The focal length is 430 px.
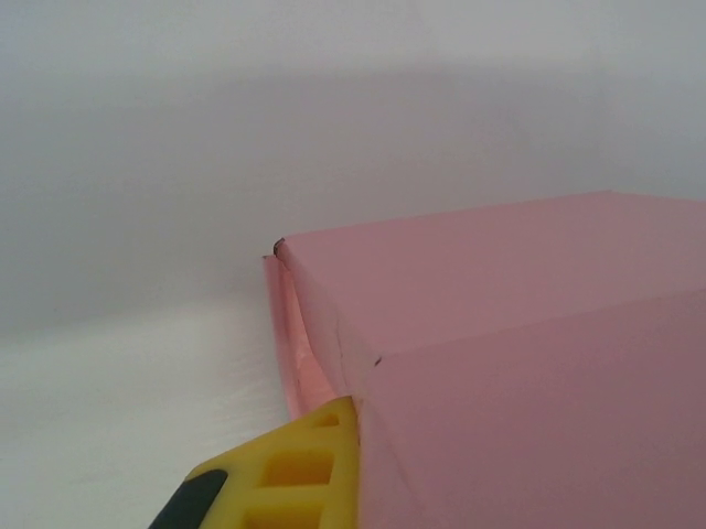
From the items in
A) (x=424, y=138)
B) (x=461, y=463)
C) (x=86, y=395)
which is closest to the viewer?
(x=461, y=463)

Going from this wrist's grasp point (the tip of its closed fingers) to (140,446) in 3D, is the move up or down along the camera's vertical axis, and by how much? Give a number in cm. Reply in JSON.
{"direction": "down", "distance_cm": 3.5}

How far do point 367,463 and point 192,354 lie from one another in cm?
12.6

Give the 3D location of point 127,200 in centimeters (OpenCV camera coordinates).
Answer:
(-8.9, -2.6, 17.3)

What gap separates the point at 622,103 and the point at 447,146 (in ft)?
0.380

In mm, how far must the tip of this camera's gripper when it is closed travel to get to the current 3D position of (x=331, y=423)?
14

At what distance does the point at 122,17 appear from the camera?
181 mm

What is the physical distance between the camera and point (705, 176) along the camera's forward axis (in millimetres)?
251

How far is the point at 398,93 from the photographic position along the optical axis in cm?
20.9

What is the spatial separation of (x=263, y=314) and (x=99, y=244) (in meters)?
0.070

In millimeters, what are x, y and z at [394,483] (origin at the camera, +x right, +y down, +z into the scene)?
(6, 30, 60)

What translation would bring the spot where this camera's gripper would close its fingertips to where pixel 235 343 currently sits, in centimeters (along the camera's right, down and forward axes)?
(-4.9, -0.2, 8.4)

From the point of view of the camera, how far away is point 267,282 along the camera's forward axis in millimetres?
182

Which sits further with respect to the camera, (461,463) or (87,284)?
(87,284)

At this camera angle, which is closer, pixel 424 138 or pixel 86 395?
pixel 86 395

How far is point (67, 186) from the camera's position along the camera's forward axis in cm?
16.8

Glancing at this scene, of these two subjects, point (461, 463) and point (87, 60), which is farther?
point (87, 60)

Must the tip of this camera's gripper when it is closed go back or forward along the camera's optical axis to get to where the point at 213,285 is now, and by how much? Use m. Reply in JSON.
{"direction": "forward", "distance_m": 0.085}

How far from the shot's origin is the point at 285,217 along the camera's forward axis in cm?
18.8

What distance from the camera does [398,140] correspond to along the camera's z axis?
20.6 centimetres

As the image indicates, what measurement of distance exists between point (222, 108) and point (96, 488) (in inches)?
6.23

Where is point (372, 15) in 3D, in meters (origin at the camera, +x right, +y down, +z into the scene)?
(0.011, -0.122, 0.210)

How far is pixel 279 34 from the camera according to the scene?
0.197 m

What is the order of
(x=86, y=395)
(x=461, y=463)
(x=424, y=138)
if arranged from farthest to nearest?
1. (x=424, y=138)
2. (x=86, y=395)
3. (x=461, y=463)

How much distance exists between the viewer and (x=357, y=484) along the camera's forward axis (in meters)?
0.061

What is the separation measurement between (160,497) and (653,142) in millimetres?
304
